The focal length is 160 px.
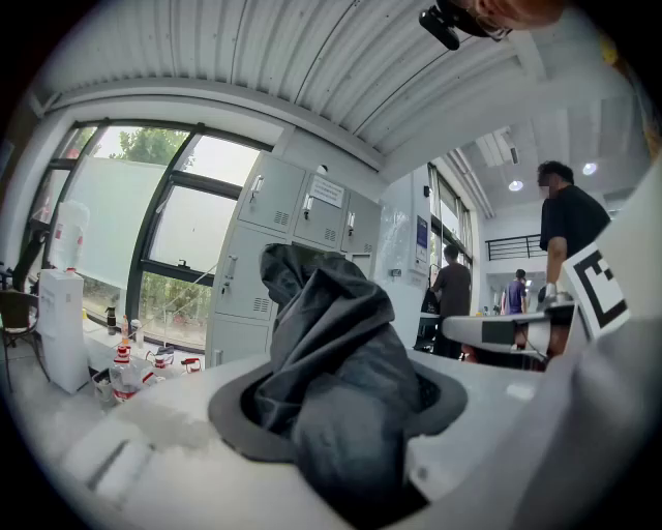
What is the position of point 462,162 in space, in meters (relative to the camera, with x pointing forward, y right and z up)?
(2.828, 3.257, 2.643)

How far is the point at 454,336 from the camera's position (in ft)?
0.451

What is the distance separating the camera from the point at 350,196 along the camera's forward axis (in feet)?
3.187

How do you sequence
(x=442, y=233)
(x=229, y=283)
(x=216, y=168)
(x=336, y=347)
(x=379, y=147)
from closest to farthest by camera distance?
(x=336, y=347), (x=229, y=283), (x=216, y=168), (x=379, y=147), (x=442, y=233)

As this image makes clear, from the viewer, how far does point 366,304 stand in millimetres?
80

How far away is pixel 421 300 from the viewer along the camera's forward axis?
3.812 ft

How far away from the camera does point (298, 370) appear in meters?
0.065

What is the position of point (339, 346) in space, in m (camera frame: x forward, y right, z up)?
(0.071, 0.003, -0.039)

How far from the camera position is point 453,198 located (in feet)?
11.642

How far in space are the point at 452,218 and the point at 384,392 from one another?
450.5 cm

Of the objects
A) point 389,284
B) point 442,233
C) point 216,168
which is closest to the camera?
point 389,284

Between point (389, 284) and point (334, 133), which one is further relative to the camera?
point (334, 133)

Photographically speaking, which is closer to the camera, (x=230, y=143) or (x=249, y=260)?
(x=249, y=260)

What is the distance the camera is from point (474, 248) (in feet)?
11.739

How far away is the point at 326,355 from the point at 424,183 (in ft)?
9.858

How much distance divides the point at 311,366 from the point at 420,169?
3.144 meters

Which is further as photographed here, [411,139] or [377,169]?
[377,169]

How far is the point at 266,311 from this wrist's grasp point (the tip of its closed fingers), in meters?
0.695

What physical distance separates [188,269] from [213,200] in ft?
2.213

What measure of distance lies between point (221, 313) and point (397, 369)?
2.546 ft

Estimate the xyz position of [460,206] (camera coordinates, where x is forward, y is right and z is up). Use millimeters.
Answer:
(3650, 3695, 1748)

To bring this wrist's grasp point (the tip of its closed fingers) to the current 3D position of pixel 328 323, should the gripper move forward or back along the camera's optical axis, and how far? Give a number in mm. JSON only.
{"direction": "back", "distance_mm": 36}

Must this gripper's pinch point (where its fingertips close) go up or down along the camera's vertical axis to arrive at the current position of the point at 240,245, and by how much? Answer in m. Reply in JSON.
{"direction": "up", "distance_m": 0.150}

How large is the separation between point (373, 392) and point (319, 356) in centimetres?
3.1

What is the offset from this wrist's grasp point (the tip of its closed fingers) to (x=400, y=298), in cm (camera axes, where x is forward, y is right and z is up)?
(93.5, 46.6, -17.6)

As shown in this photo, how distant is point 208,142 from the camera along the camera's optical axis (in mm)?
1145

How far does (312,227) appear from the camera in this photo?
84.0 centimetres
